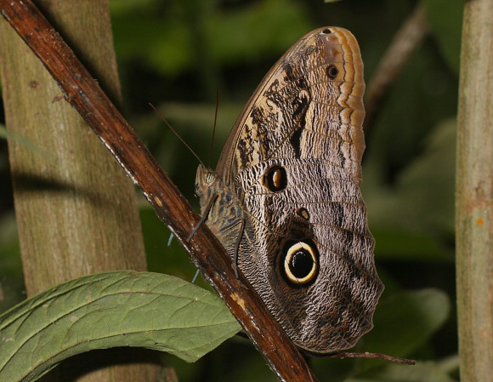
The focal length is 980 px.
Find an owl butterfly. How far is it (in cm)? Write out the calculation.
Position in the image: (300, 195)
Endpoints: (297, 42), (305, 350)
Apparent size = √((305 - 297)² + (350 - 42)²) = 308 px
Physical size ≈ 8.0 cm
Depth = focal length × physical size / apparent size = 980 × 8.0 / 308 = 25.5 cm
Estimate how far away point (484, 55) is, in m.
0.236
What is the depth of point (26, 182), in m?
0.227
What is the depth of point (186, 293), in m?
0.199
